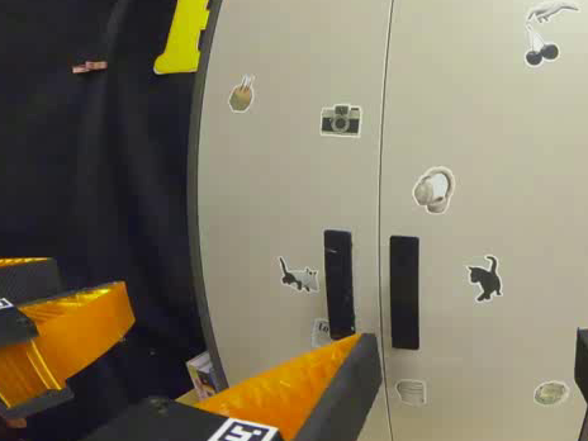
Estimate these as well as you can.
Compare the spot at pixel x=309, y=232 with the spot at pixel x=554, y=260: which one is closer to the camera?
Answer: spot at pixel x=554, y=260
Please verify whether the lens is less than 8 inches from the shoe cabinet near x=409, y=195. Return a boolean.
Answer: False
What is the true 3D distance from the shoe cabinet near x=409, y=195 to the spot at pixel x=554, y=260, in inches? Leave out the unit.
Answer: 7.0
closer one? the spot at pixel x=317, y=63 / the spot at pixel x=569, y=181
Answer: spot at pixel x=569, y=181
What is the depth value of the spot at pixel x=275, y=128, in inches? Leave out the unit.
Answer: 19.2
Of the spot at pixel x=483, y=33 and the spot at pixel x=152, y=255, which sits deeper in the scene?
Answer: spot at pixel x=152, y=255
